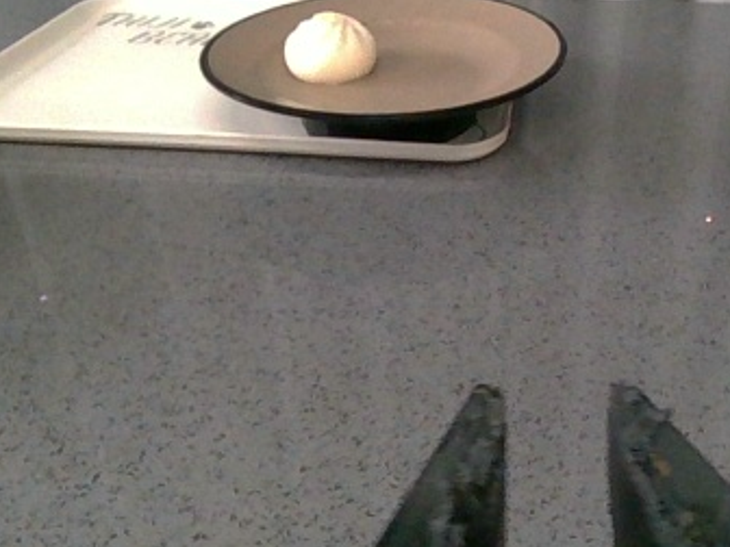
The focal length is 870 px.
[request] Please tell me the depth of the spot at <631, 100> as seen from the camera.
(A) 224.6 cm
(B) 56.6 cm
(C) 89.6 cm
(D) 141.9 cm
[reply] (B) 56.6 cm
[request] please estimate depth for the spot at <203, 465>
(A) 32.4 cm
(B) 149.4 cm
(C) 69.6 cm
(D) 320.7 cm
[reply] (A) 32.4 cm
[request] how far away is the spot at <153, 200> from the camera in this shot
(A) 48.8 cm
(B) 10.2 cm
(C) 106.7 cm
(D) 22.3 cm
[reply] (A) 48.8 cm
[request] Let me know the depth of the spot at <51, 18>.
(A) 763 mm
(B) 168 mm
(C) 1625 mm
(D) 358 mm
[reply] (A) 763 mm
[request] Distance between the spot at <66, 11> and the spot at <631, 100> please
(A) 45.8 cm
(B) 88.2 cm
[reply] (A) 45.8 cm
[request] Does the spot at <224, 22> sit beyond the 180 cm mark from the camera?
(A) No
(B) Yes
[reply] (A) No
